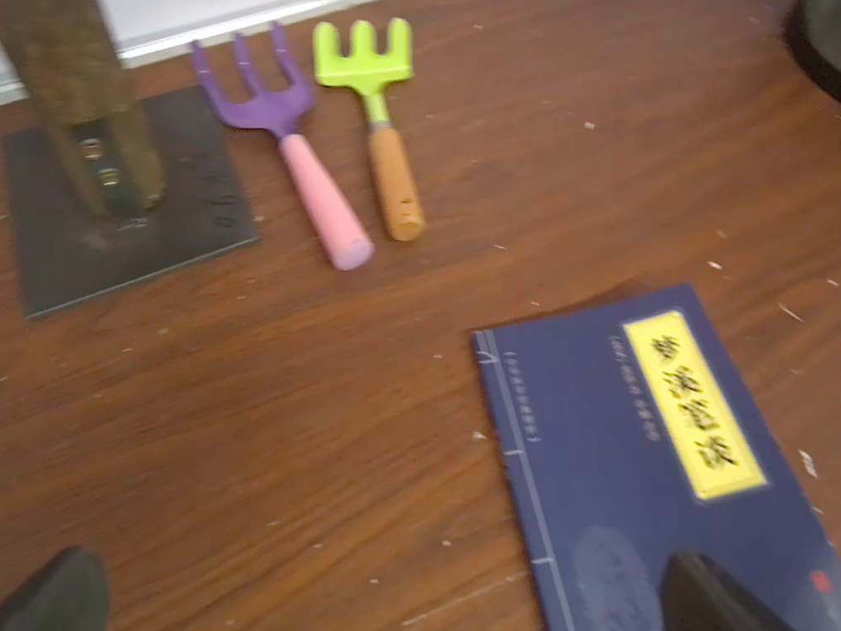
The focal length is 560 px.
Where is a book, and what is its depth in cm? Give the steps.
Position in the image: (623, 464)
Edge pixels: (526, 550), (797, 478)
Apparent size = sqrt((797 - 526)**2 + (550 - 478)**2) = 280 px
Real size ~ 15.0 cm
Distance = focal length * real size / apparent size = 560 * 15.0 / 280 = 30.0 cm
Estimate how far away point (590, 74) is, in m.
0.46
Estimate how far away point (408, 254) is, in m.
0.36
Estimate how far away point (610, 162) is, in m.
0.41
